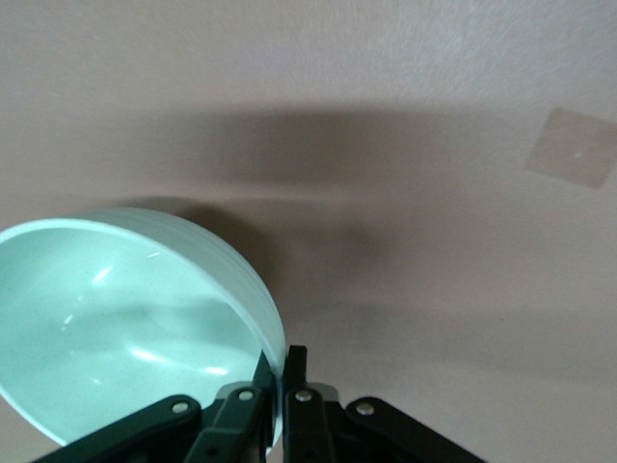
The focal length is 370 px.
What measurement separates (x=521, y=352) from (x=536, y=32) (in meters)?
0.136

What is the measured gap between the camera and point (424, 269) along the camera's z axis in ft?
0.549

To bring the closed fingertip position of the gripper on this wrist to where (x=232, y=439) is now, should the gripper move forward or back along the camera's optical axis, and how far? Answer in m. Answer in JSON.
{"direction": "back", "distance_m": 0.072}

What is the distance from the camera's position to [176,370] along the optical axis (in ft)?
0.634

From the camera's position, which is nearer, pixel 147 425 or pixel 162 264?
pixel 147 425

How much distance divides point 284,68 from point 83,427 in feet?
0.599

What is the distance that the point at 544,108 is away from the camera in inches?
5.33

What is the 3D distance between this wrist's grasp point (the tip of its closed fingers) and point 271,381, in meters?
0.033

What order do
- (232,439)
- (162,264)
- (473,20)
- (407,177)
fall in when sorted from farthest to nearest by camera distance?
(162,264) > (407,177) > (473,20) > (232,439)

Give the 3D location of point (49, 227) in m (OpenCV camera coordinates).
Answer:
(-0.083, -0.002, 0.117)

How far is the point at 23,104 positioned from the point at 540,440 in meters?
0.304

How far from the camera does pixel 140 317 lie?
18.7cm

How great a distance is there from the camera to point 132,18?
0.150m

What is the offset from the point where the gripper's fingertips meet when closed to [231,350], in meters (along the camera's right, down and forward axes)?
(-0.030, 0.001, 0.028)

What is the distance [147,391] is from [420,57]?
0.195 metres

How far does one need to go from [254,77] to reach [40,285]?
0.124m

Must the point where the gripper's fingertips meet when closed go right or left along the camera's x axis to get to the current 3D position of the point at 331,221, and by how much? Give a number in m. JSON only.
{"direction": "right", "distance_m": 0.020}

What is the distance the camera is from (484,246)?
0.159 metres

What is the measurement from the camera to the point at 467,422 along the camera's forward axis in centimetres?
19.5

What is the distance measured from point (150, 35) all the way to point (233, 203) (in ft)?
0.251

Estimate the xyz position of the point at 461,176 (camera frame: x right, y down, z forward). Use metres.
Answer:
(0.060, -0.023, 0.150)

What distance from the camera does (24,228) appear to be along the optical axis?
120 mm

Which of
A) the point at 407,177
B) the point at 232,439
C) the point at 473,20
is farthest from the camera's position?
the point at 407,177

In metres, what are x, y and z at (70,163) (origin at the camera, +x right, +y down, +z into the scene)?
(-0.117, -0.034, 0.181)

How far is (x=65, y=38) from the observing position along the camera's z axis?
15.8 cm

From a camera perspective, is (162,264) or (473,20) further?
(162,264)

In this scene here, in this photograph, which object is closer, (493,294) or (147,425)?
(147,425)
